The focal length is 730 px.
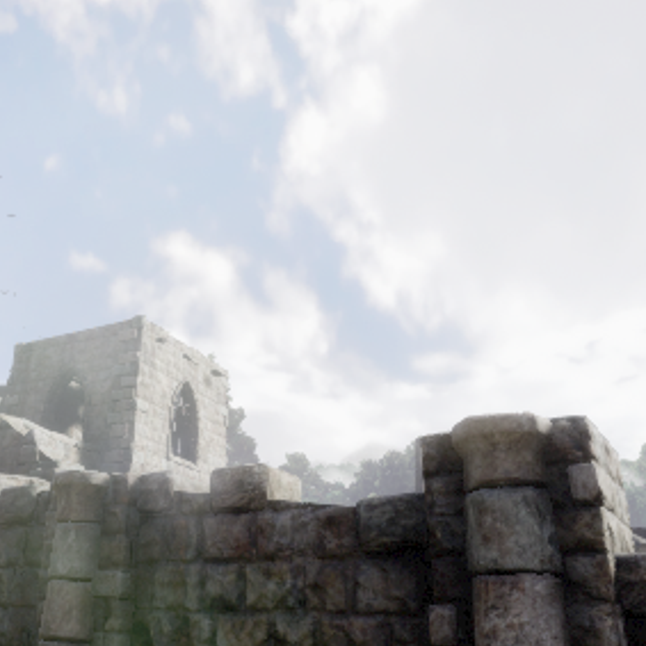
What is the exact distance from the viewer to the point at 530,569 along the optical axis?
5521mm

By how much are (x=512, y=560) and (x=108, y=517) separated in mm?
4354

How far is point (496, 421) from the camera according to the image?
588 cm

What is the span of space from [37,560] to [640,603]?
6.38 metres

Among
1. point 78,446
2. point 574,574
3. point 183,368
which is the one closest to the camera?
point 574,574

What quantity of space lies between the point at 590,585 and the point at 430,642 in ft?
4.08

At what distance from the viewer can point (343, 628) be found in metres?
6.42

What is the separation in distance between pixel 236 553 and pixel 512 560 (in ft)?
9.20

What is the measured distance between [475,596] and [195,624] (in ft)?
9.69

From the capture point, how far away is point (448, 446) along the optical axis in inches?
250

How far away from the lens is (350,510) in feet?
22.3

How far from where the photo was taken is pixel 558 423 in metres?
6.05

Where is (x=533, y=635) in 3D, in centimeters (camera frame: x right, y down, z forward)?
(140, 219, 532)

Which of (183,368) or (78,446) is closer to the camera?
(78,446)

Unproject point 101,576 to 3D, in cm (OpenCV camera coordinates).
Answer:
(-239, 274, 744)

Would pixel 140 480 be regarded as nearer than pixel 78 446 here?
Yes

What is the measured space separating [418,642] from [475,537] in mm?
1114

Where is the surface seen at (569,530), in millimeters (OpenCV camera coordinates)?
(1750, 1554, 5727)

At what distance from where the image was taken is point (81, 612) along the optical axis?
23.9 ft

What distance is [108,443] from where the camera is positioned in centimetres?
2286

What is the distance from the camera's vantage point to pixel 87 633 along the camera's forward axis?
7.24 metres

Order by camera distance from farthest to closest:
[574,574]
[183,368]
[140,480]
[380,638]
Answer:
[183,368] → [140,480] → [380,638] → [574,574]
